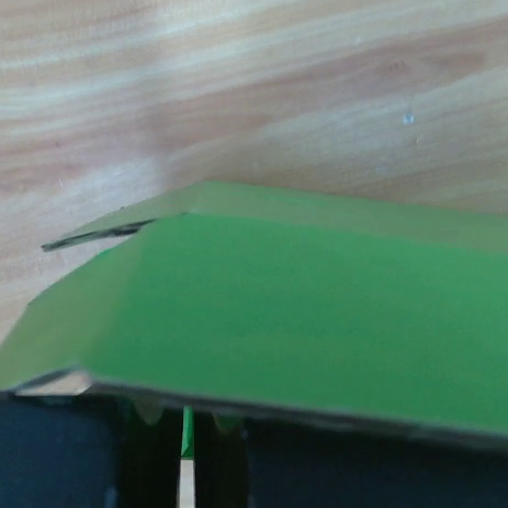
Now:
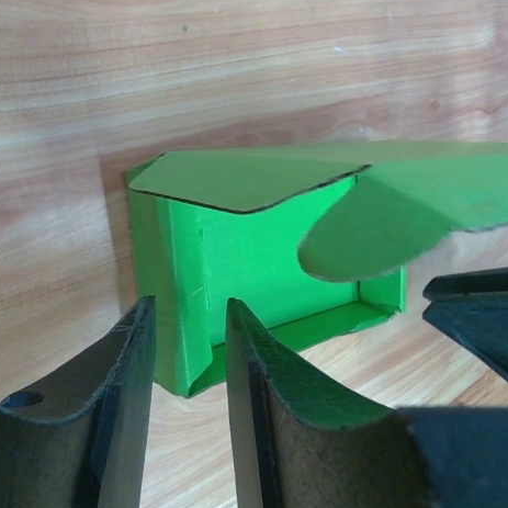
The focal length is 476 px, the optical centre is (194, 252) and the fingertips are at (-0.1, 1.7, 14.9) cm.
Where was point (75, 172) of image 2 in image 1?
[141, 123]
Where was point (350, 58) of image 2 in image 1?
out of view
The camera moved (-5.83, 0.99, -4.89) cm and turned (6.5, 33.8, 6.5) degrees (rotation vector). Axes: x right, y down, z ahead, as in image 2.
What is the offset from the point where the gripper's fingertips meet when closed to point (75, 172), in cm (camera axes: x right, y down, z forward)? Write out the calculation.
Same point in image 1: (141, 123)
Lens distortion: small
With the camera's turn undone = (141, 123) rotated by (-6.5, -33.8, -6.5) degrees = (-218, 179)
Parallax in x = -218 - 75 = -293 px
Pixels from centre = -218 - 194 = -412 px
Depth = (focal length * move right - pixels from centre * move ahead) / parallax = (476 * (-5.83) - (-412) * (-4.89)) / (-293) = (-2775.08 - 2014.68) / (-293) = -4789.76 / (-293) = 16.3 cm
Right of the camera = (x - centre x) * depth / focal length = (75 - 194) * 16.3 / 476 = -4.1 cm
Down from the camera = (y - centre y) * depth / focal length = (172 - 252) * 16.3 / 476 = -2.7 cm
From the fingertips = (right, down, depth) - fingertips = (-4.1, -2.7, 16.3) - (-0.1, 1.7, 14.9) = (-4.0, -4.4, 1.4) cm
Between the fingers? no
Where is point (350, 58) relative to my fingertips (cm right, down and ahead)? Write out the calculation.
Same point in image 1: out of view, so can't triangulate
Depth ≈ 22.8 cm
Right of the camera ≈ 7.6 cm
Down from the camera ≈ -9.4 cm
From the fingertips = (right, down, depth) - fingertips = (7.6, -9.4, 22.8) - (-0.1, 1.7, 14.9) = (7.7, -11.1, 7.9) cm
Between the fingers? no
